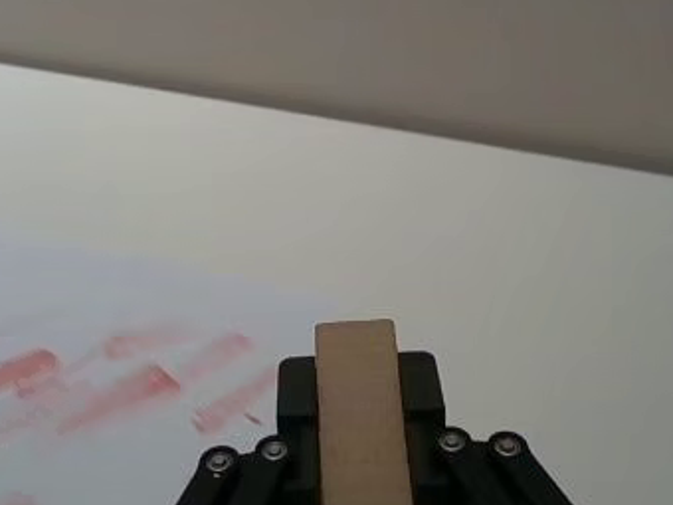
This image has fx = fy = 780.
**Question:** Judging by depth only, is the spot at pixel (592, 492) nearer to the viewer than the spot at pixel (458, 107)?
**Answer:** yes

